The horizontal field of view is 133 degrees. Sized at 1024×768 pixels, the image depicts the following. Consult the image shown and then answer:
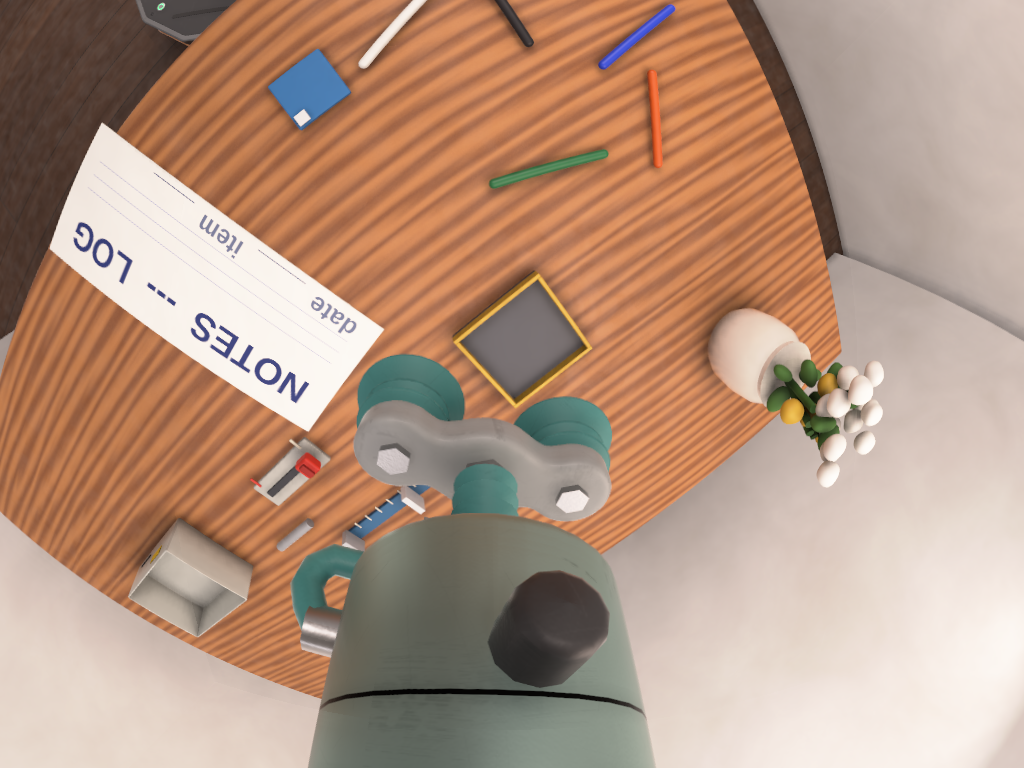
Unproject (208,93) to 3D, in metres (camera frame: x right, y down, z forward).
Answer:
(-0.329, -0.314, 0.322)

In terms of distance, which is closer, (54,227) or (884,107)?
(54,227)

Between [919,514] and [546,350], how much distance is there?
1.146 m

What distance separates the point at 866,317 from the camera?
1269 millimetres

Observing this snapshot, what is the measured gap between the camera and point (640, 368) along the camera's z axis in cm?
63.1

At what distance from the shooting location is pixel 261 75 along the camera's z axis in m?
0.333

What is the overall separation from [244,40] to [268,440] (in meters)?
0.502

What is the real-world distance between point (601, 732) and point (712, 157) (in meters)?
0.633

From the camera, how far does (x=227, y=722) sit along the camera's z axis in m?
0.741

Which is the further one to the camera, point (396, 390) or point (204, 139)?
point (204, 139)

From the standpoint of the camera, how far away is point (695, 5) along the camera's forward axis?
388 mm

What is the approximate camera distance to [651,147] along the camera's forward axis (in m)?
0.477

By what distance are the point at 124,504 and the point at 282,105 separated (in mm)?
658

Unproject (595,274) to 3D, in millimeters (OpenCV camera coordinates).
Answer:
(107, -140, 543)

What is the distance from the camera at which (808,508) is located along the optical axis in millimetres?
1041

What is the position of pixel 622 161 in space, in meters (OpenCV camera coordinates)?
(0.135, -0.272, 0.479)

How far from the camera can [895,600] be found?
70.7 cm

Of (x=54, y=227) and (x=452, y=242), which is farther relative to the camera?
(x=54, y=227)

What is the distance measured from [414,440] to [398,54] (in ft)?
1.494

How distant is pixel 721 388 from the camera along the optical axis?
0.697 m

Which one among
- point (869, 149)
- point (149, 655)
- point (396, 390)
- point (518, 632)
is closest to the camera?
point (518, 632)

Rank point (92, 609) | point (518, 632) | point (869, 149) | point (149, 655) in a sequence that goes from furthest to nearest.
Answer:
1. point (869, 149)
2. point (149, 655)
3. point (92, 609)
4. point (518, 632)

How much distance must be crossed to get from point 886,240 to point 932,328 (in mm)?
438
